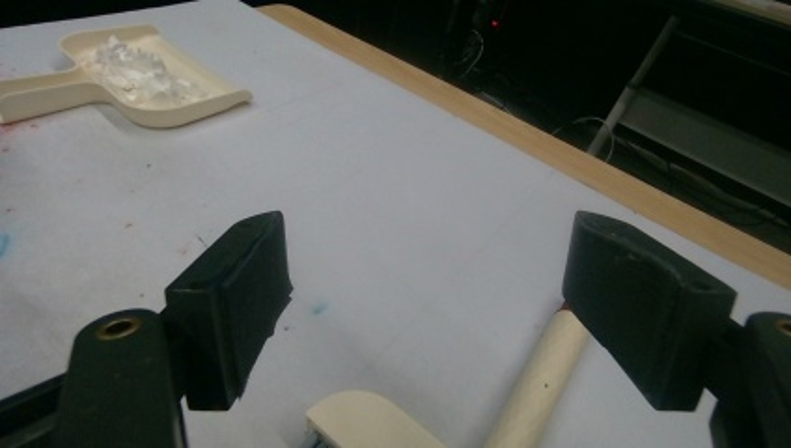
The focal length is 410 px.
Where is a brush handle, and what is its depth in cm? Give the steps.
Pixel: (547, 370)
Endpoints: (522, 375), (560, 395)
Apparent size = sqrt((560 - 522)^2 + (395 - 375)^2) = 43 px
Physical size ≈ 2.3 cm
Depth = focal length * physical size / apparent size = 410 * 2.3 / 43 = 21.9 cm
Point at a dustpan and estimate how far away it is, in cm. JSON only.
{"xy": [168, 98], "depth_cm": 33.7}
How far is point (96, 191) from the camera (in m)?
0.28
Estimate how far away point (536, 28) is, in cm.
164.7
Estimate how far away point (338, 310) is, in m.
0.24
